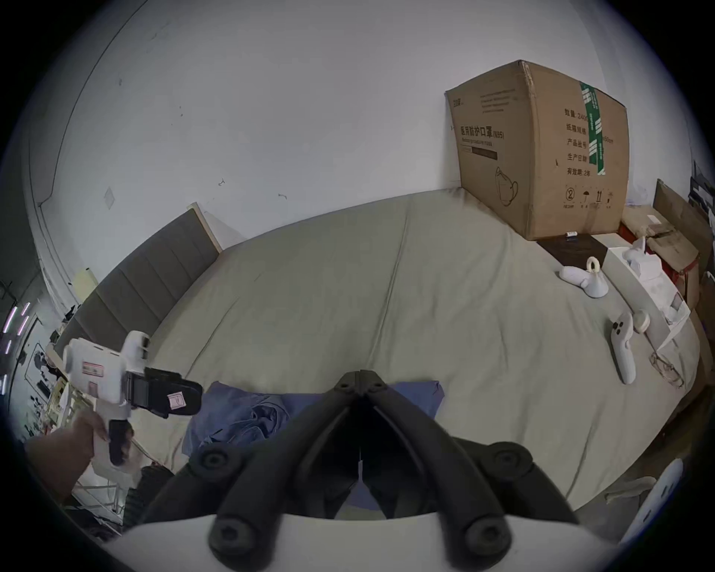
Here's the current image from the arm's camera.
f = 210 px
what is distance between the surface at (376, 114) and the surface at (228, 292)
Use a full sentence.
A string stretched from the surface at (376, 114) to the surface at (228, 292) would measure 98.2 cm.
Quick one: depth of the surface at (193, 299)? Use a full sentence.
The range from the camera to the surface at (193, 299) is 75.9 cm.
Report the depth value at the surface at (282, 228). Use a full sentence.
In this image, the depth of the surface at (282, 228) is roughly 109.4 cm.
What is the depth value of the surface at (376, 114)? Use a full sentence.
Relative to the camera, the surface at (376, 114) sits at a depth of 75.6 cm.
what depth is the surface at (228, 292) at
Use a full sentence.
The range from the camera to the surface at (228, 292) is 69.0 cm.
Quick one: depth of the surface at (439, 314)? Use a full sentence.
Looking through the camera, the surface at (439, 314) is about 37.4 cm away.
